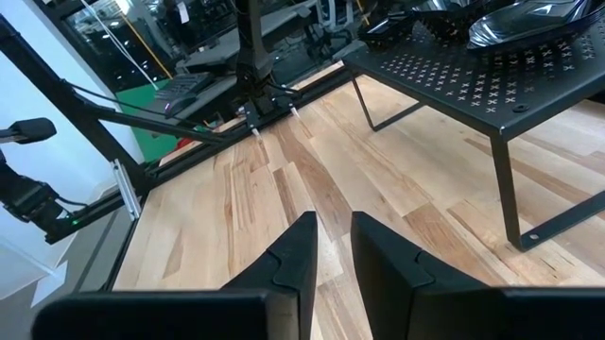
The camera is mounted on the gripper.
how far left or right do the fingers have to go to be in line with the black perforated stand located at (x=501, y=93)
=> right by 13.6 cm
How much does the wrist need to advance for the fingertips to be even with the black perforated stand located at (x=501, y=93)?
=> 14.1 cm
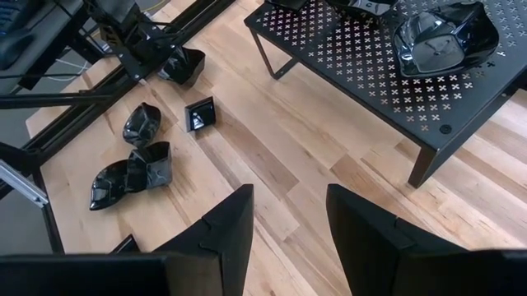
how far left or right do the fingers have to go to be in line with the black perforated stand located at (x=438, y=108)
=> right by 15.8 cm
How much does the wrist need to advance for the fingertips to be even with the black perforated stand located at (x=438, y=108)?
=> 16.5 cm
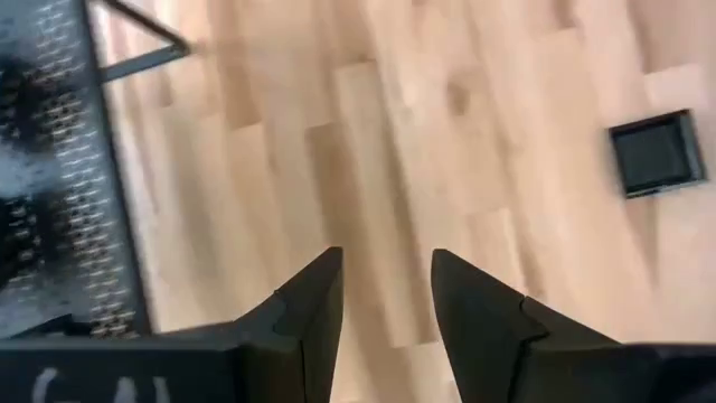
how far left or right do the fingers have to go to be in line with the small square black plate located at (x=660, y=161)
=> right by 24.5 cm
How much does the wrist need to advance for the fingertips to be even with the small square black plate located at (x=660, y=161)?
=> 20.4 cm
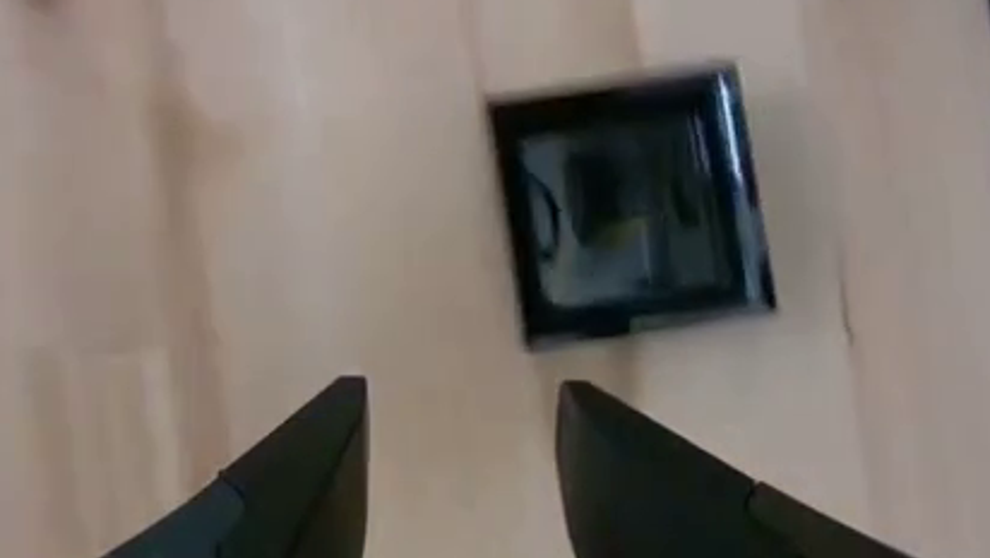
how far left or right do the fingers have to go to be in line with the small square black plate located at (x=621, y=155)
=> right by 4.5 cm
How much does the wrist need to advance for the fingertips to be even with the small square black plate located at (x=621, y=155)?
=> 10.4 cm
